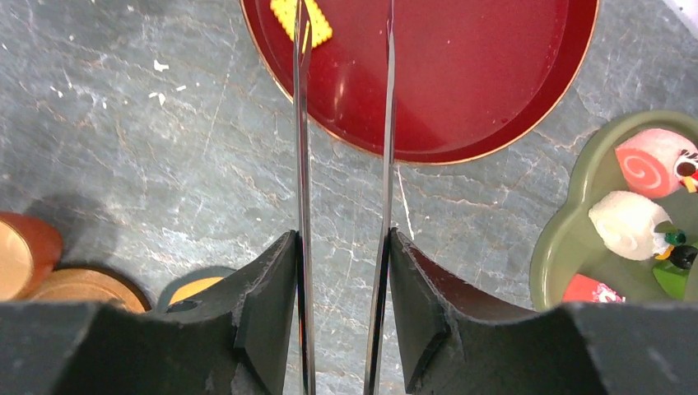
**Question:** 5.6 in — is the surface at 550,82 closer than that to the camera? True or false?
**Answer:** false

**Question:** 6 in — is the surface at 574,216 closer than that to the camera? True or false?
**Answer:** false

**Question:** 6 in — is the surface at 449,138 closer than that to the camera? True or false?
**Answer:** false

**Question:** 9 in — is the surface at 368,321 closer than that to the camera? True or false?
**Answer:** false

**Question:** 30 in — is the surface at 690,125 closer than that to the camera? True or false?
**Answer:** true

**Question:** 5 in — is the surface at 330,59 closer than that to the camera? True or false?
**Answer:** false

